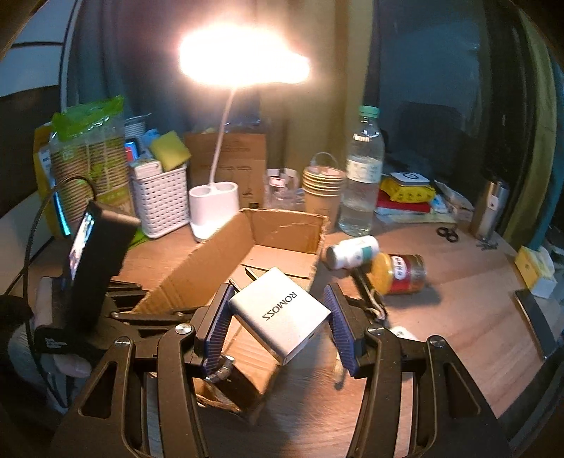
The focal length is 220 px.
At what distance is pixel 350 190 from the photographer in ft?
1.16

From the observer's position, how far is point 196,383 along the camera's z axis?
0.15 meters

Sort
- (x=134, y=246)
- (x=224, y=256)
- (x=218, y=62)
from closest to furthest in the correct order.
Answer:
(x=218, y=62) < (x=224, y=256) < (x=134, y=246)

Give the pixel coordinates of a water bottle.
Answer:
(362,176)

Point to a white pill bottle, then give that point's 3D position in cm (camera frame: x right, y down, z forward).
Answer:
[353, 252], at (10.3, 3.1, 29.0)

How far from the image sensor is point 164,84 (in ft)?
1.26

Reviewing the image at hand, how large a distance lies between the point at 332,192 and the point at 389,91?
45.5cm

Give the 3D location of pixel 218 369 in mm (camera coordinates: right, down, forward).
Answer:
(-38, 87, 112)

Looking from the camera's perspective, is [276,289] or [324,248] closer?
[276,289]

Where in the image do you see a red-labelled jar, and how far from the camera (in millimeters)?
[398,275], 231 millimeters

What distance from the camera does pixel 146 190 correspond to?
303mm

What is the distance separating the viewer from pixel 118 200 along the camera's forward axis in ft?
0.91

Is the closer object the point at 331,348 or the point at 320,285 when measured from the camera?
the point at 331,348

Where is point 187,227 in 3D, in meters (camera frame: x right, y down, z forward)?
(-0.177, -0.006, 0.395)

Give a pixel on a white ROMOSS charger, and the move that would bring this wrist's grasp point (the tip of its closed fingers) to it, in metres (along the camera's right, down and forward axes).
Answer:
(282, 313), offset (0.000, 0.003, -0.031)

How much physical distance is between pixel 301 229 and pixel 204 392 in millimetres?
245

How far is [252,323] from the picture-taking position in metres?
0.10

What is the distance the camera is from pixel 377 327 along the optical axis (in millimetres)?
75

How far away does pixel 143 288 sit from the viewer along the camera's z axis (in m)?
0.25

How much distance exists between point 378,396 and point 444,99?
902 millimetres

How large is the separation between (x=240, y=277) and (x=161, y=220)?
0.613 ft
